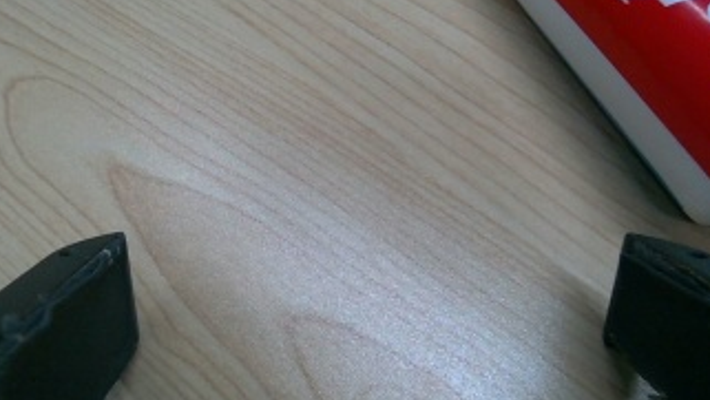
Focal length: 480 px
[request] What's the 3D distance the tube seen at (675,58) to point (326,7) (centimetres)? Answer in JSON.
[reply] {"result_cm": 8.8}
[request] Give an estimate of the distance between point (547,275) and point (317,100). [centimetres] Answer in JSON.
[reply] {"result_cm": 6.9}
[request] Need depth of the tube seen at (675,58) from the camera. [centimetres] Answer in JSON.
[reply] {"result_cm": 9.7}
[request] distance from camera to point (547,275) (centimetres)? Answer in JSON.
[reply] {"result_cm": 10.4}
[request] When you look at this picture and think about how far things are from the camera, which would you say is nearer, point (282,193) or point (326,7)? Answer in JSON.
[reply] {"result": "point (282,193)"}
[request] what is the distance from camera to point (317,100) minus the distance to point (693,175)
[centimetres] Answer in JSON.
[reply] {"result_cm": 2.8}
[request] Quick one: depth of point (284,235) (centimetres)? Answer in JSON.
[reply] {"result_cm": 10.6}
